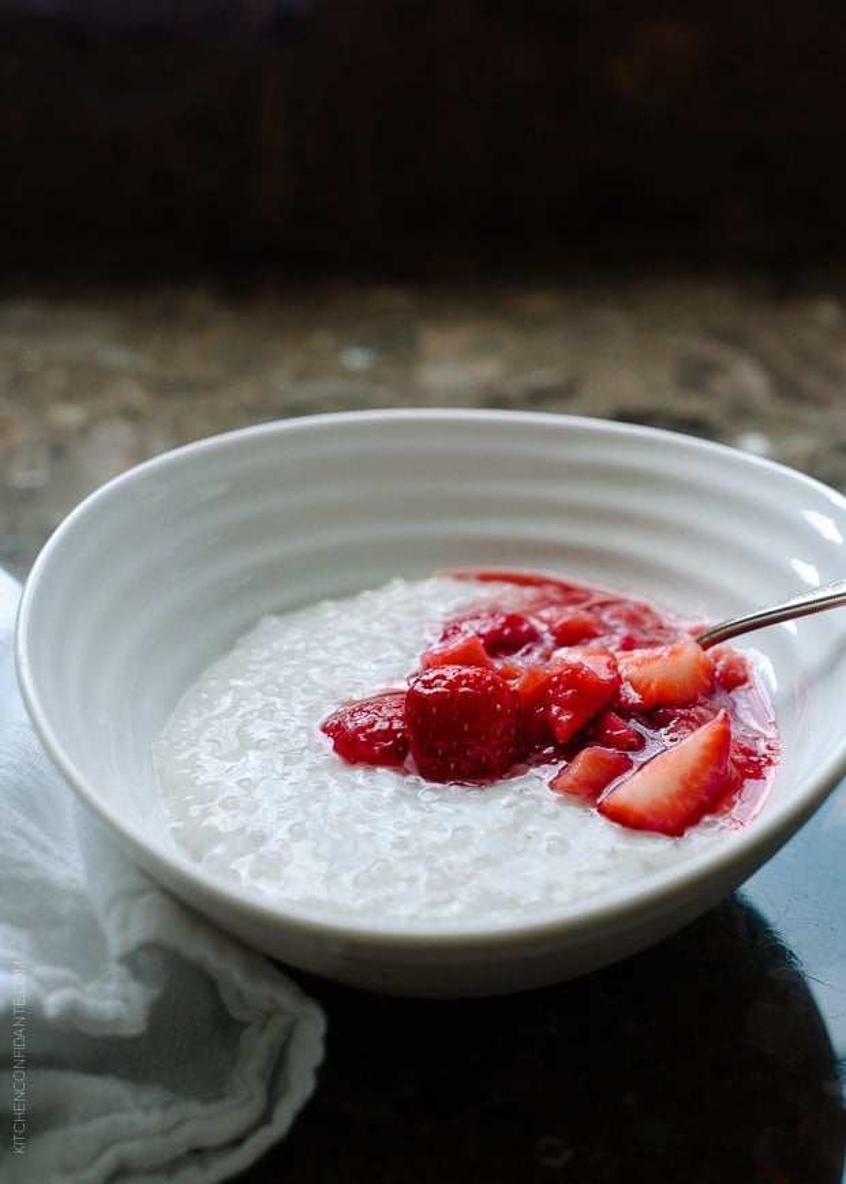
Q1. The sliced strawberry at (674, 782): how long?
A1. Roughly 1.0 inches at its longest.

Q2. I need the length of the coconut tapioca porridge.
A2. Roughly 4.5 inches.

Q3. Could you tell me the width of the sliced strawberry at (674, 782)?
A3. I'd say 0.5 inches.

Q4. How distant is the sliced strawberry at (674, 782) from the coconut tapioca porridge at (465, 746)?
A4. 1.5 inches or so.

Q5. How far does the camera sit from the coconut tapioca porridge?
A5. Somewhere near 15.3 inches.

